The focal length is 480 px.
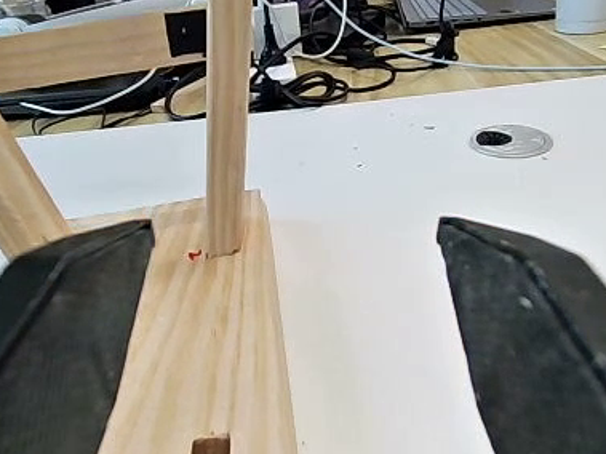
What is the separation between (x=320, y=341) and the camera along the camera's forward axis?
0.739 ft

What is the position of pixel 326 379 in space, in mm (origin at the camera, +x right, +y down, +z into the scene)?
(10, 64, 207)

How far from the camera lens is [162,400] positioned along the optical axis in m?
0.176

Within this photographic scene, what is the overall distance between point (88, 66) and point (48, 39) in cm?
1.9

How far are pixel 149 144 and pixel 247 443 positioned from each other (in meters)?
0.353

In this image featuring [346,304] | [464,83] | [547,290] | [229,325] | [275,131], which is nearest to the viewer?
[547,290]

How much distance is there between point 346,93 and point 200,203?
0.290 metres

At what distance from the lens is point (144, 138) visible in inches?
18.60

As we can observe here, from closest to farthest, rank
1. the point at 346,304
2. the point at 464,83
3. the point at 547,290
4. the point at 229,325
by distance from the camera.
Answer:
1. the point at 547,290
2. the point at 229,325
3. the point at 346,304
4. the point at 464,83

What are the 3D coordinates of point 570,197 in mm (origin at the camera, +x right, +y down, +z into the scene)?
(163, -18, 299)

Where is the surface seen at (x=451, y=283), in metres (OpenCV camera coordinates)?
(0.030, 0.011, 0.098)

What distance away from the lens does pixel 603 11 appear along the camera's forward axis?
60.1 cm

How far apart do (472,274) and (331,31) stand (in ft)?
2.169

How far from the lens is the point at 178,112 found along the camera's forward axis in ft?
1.761

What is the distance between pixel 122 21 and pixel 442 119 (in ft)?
0.960

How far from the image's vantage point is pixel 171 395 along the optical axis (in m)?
0.178

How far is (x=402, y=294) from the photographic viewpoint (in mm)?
244

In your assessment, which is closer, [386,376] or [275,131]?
[386,376]

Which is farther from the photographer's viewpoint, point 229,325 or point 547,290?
point 229,325

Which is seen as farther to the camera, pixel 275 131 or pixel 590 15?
pixel 590 15

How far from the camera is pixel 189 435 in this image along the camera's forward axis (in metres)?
0.164

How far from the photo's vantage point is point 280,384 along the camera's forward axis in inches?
7.04

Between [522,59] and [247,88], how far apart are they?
0.467 m
